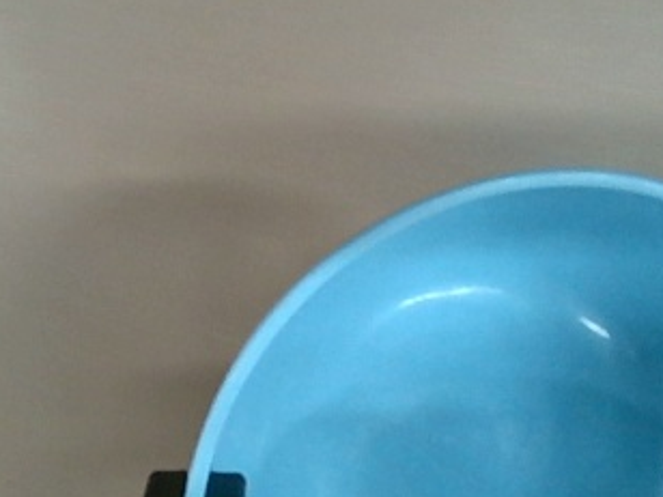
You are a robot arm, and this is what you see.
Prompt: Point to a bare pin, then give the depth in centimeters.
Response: This photo doesn't show any bare pin.

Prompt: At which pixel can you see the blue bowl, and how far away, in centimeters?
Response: <584, 467>, 19 cm

